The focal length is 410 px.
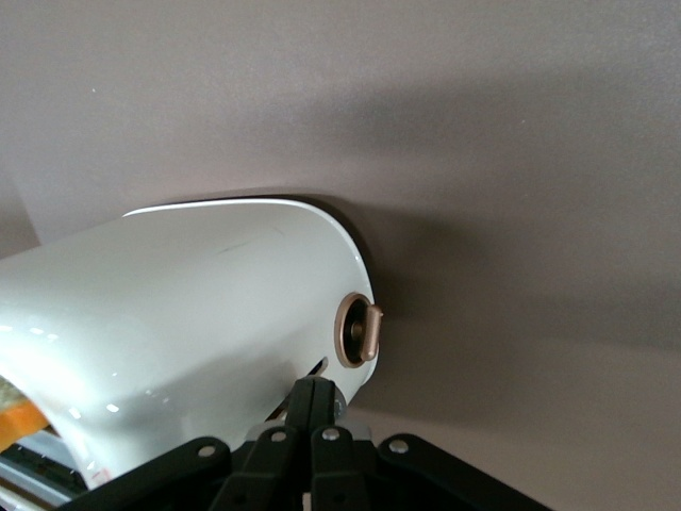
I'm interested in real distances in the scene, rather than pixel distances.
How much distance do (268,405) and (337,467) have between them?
73mm

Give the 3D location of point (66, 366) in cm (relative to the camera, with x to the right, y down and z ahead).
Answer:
(-8.9, 3.5, 12.9)

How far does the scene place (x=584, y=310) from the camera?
20.2 cm

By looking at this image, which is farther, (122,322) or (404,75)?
(404,75)

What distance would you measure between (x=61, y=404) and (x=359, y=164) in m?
0.171

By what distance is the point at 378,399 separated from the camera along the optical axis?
288 millimetres

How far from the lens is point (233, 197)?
0.281m

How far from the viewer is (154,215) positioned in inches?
10.28

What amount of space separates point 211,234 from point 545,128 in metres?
0.161

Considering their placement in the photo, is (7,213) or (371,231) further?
(7,213)

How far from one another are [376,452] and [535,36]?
0.571 feet

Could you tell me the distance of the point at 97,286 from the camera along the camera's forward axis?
0.153 meters

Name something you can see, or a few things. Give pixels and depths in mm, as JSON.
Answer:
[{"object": "toaster button", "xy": [356, 331], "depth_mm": 216}]

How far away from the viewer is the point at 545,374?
8.84 inches

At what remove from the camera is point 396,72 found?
20.2cm

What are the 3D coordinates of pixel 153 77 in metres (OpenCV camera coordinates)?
(-0.129, -0.121, 0.274)

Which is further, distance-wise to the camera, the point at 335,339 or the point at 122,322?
the point at 335,339

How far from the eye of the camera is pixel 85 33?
28.8cm
